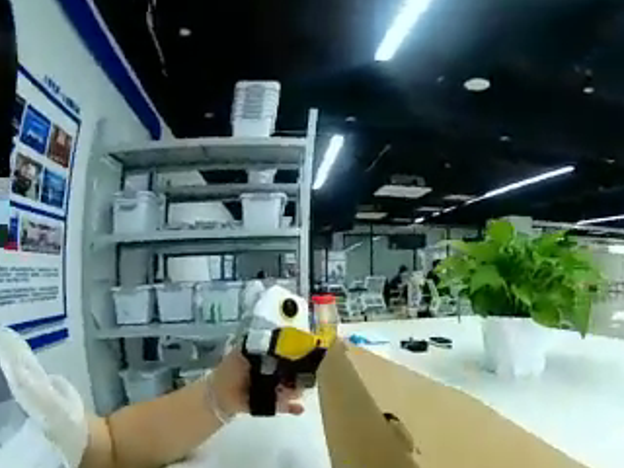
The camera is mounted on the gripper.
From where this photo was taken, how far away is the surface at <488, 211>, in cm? 546.6
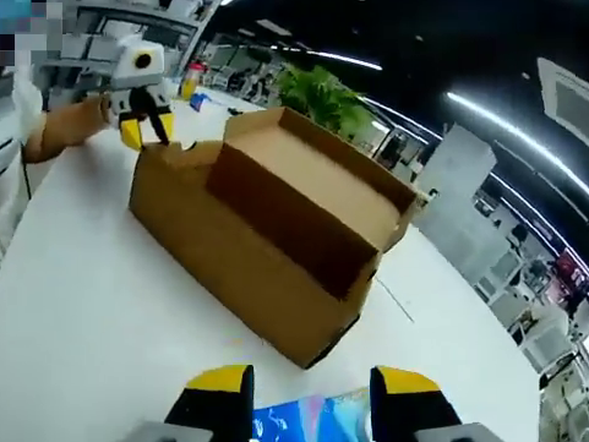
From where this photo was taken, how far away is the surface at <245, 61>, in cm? 495.5
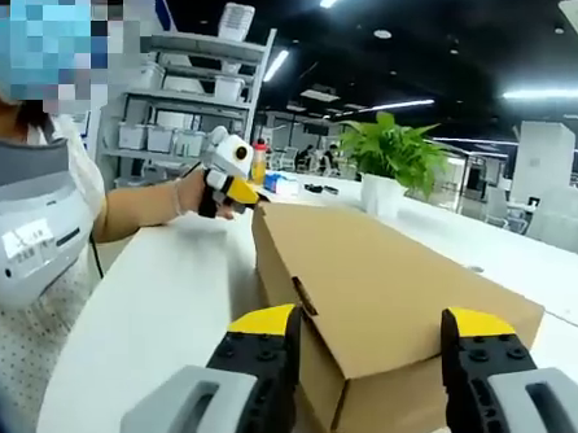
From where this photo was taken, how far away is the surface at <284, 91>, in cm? 548.1
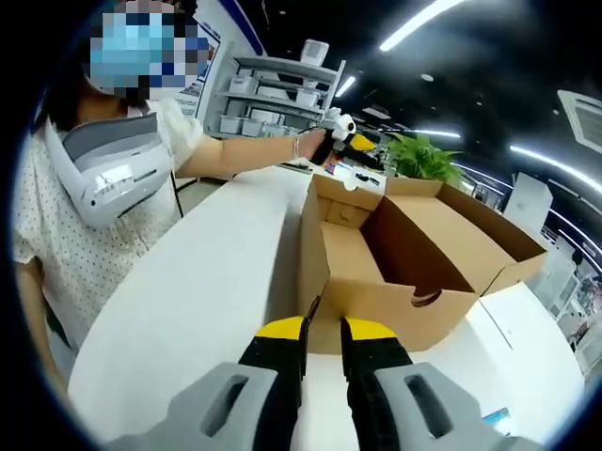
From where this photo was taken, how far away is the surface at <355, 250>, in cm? 33.2
